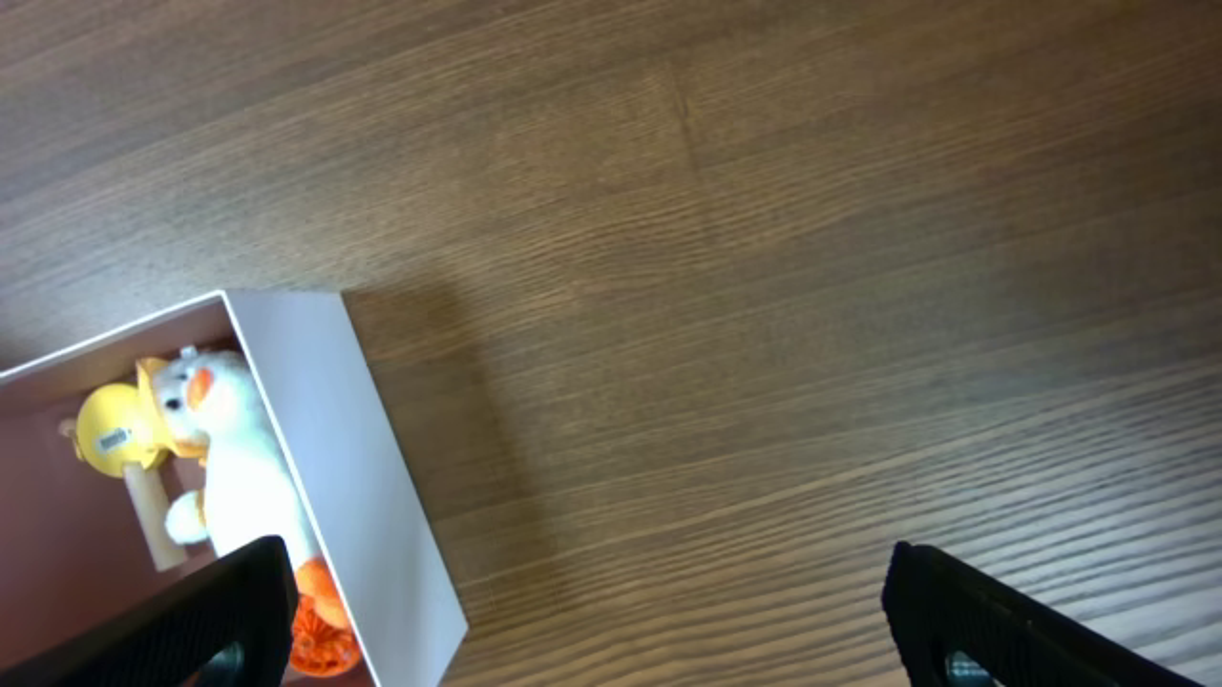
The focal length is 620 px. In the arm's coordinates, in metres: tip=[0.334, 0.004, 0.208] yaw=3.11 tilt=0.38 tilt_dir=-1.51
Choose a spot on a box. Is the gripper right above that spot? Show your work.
Box: at (79, 573)
Where the gripper would land: (624, 390)
Error right in the picture ~ -0.294 m
Error up in the picture ~ -0.102 m
Picture right, in the arm's axes = (cos(yaw), sin(yaw)) = (cos(3.11), sin(3.11)) = (-1.000, 0.032)
Picture up, in the arm's axes = (-sin(yaw), cos(yaw)) = (-0.032, -1.000)
Move = error right * picture right + error up * picture up = -0.294 * (-1.000, 0.032) + (-0.102) * (-0.032, -1.000) = (0.297, 0.093) m
New position = tip + move = (0.334, 0.004) + (0.297, 0.093) = (0.631, 0.097) m
Length of the move = sqrt(0.297**2 + 0.093**2) = 0.311 m
Lined up (within 0.02 m)? 0.311 >= 0.02, so no
